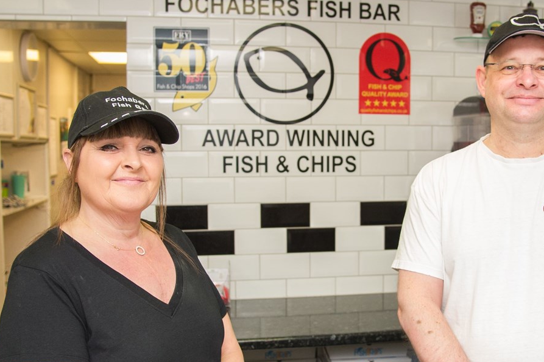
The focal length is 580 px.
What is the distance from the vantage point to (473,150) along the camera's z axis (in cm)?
160

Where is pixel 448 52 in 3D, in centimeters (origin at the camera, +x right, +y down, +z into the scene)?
(96, -69, 307)

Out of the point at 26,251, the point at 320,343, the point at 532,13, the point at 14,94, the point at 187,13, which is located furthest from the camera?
the point at 14,94

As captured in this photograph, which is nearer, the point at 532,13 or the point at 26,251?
the point at 26,251

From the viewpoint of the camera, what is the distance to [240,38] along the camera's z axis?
9.78ft

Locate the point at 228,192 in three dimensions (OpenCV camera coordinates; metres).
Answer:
(-0.22, 0.06, 2.99)

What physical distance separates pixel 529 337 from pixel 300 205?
170 cm

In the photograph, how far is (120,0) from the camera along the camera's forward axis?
2939 millimetres

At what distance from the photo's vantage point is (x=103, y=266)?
1364mm

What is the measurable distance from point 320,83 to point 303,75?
10cm

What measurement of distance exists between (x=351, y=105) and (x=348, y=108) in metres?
0.02

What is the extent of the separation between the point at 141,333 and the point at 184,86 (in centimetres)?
184

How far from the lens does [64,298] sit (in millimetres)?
1286

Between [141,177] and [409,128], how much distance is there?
1958 mm

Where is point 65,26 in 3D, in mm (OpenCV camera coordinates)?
(-1022, -771, 3038)

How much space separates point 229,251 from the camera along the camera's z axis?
119 inches

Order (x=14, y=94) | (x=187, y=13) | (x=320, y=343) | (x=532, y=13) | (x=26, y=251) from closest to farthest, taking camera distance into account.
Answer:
(x=26, y=251)
(x=532, y=13)
(x=320, y=343)
(x=187, y=13)
(x=14, y=94)

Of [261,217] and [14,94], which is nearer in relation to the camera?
[261,217]

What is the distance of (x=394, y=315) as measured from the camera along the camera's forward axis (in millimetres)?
2721

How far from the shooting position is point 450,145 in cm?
308

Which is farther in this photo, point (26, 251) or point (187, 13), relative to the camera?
point (187, 13)

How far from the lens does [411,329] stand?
150cm

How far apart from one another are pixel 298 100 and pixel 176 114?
616 millimetres
